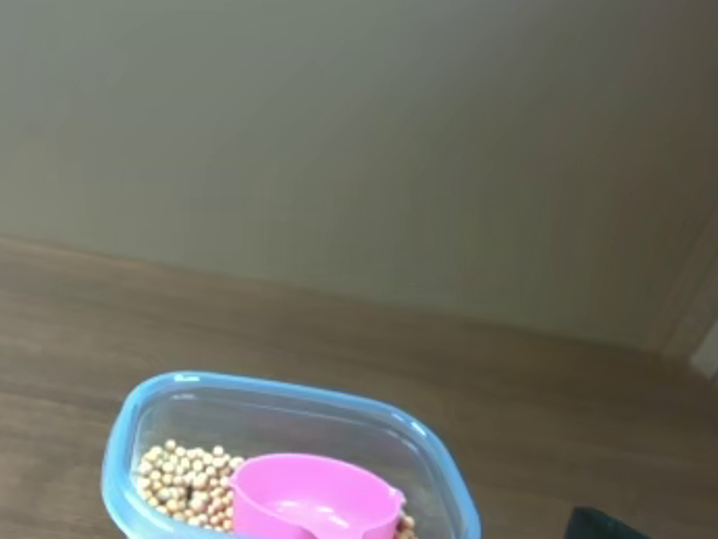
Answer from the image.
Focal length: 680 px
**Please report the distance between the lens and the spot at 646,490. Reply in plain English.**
Relative to the camera, the spot at 646,490 sits at a depth of 50.6 centimetres.

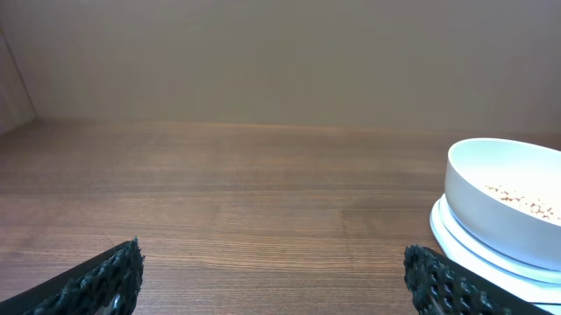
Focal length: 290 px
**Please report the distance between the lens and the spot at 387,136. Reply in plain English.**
Relative to the camera, the spot at 387,136 sits at a depth of 59.1 centimetres.

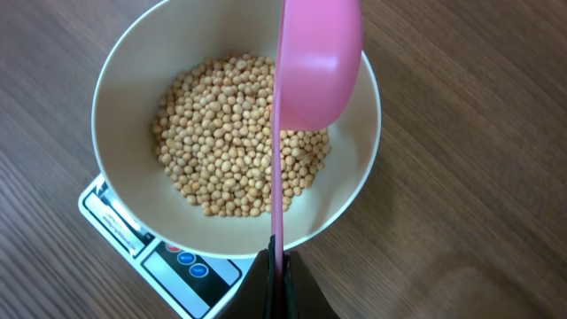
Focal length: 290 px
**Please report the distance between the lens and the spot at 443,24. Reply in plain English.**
Relative to the camera, the spot at 443,24 sits at a depth of 29.4 centimetres.

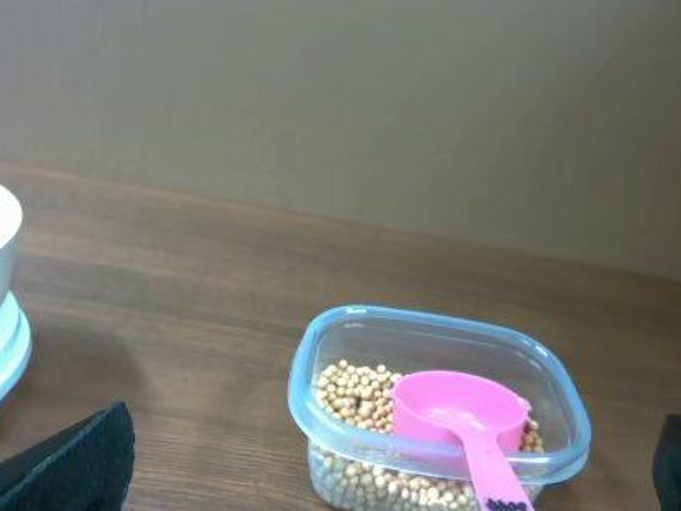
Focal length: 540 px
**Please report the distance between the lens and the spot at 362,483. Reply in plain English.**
Relative to the camera, the spot at 362,483 sits at a depth of 27.7 centimetres.

